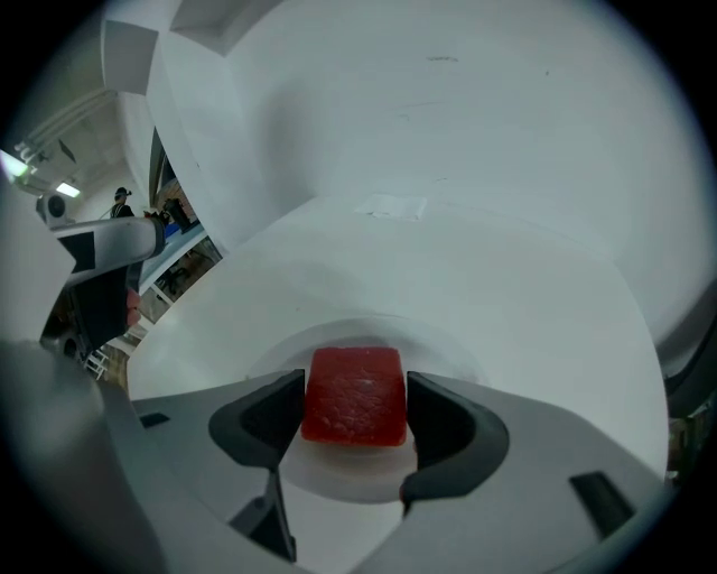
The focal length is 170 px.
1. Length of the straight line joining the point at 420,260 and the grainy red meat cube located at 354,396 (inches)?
approx 7.2 in
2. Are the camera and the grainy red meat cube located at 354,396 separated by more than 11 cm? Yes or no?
No
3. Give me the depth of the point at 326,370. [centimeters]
Estimated at 9.0 cm.
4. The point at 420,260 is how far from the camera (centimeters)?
About 21.6 cm from the camera.
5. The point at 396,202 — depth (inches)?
The depth is 13.1 in.
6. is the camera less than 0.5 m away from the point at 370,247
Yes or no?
Yes
